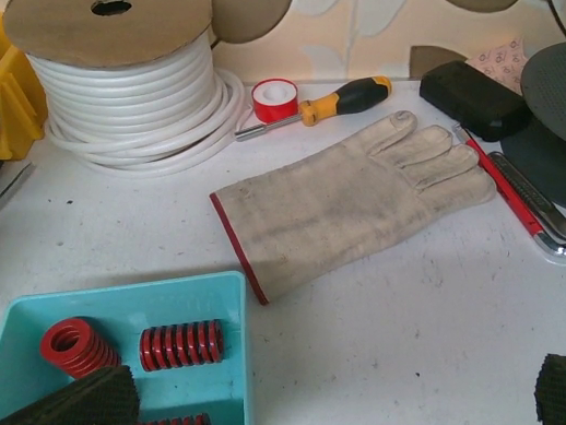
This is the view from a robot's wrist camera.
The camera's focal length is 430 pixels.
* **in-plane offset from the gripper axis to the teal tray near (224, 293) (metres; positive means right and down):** -0.070, 0.088
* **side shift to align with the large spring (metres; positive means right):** -0.153
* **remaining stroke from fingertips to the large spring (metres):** 0.126
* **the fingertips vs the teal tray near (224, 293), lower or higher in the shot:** lower
